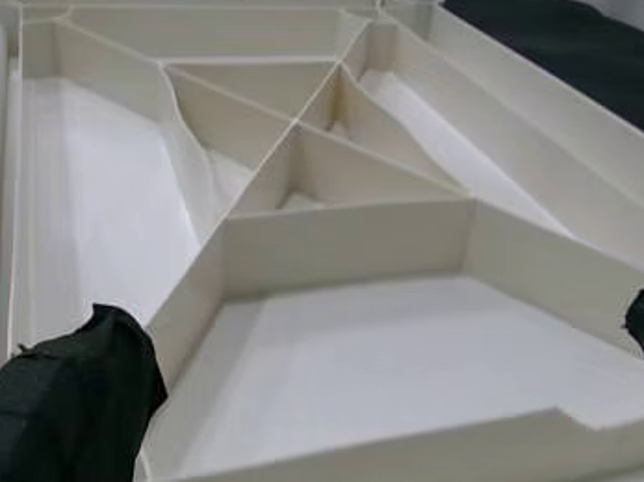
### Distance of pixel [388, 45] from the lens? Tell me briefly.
Depth: 50.4 cm.

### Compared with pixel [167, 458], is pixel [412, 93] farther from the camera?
yes

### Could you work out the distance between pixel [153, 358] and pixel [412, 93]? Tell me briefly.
Roughly 39.1 cm.

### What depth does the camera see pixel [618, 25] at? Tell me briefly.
The camera is 69.7 cm from pixel [618, 25].

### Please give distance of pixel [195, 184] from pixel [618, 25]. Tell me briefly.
Roughly 52.8 cm in a straight line.

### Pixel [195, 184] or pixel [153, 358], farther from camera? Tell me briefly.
Pixel [195, 184] is further away.

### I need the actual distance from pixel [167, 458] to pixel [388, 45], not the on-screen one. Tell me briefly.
roughly 36.5 cm

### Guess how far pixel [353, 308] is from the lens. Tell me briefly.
Its depth is about 27.8 cm.

